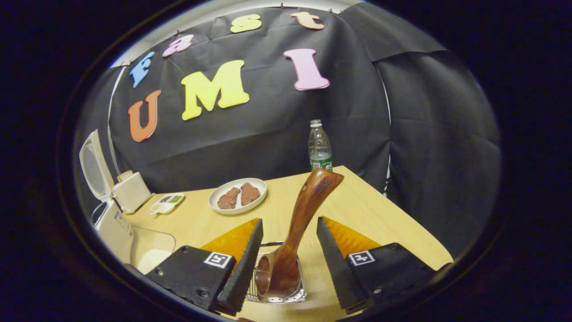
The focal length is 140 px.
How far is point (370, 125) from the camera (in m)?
0.62
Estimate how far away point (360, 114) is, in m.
0.61
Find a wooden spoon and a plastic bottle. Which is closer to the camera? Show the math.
Wooden spoon: pixel (308, 210), depth ≈ 10.1 cm
Plastic bottle: pixel (319, 147), depth ≈ 34.7 cm
Depths: 10.1 < 34.7
Closer to the camera: wooden spoon
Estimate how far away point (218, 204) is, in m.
0.39
